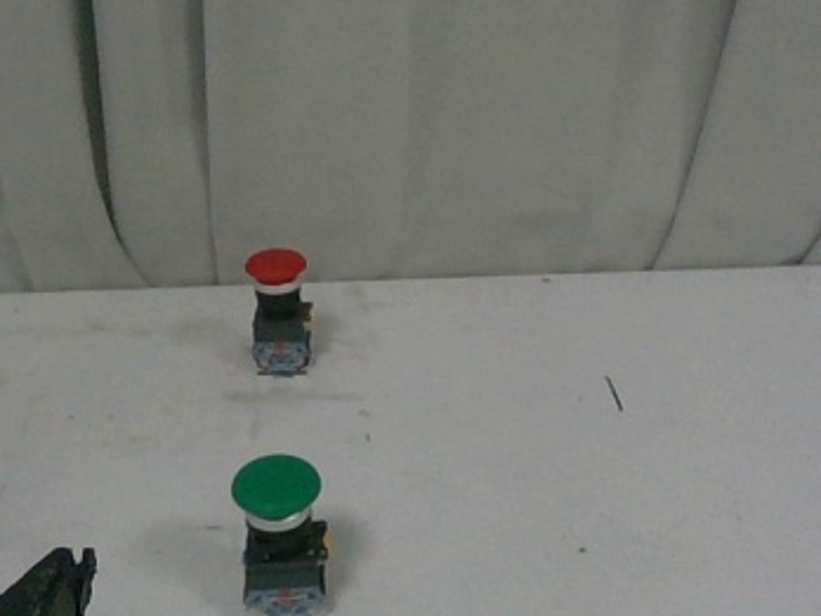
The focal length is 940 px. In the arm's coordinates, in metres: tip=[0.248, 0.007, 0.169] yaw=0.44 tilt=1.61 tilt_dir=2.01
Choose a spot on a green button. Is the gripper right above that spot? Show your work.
Green button: at (277, 485)
Spot straight below the gripper: below the picture
Offset right in the picture ~ -0.048 m
Offset up in the picture ~ 0.249 m
Picture right, in the arm's axes = (cos(yaw), sin(yaw)) = (cos(0.44), sin(0.44)) = (0.905, 0.426)
Picture up, in the arm's axes = (-sin(yaw), cos(yaw)) = (-0.426, 0.905)
Move = offset right * picture right + offset up * picture up = -0.048 * (0.905, 0.426) + 0.249 * (-0.426, 0.905) = (-0.150, 0.205) m
Target = tip + move = (0.248, 0.007) + (-0.150, 0.205) = (0.098, 0.212) m
Distance to move = sqrt((-0.150)**2 + 0.205**2) = 0.254 m
Lined up (within 0.02 m)? 0.254 >= 0.02, so no
